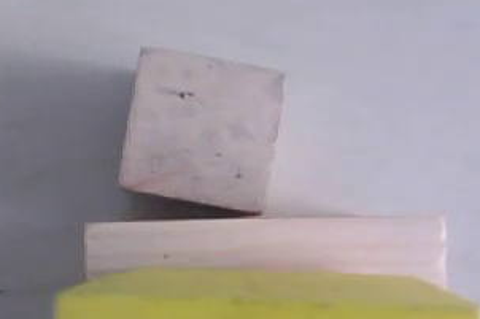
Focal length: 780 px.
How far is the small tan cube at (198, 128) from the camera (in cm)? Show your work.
True size ≈ 3.8 cm
Edge pixels: (130, 116), (274, 143)
Size in pixels = sqrt((274 - 130)^2 + (143 - 116)^2) = 147 px
Distance = focal length * true size / size in pixels = 780 * 3.8 / 147 = 20.2 cm
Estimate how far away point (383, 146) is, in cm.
25.0
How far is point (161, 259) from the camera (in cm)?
16.9
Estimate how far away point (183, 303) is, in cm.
10.1
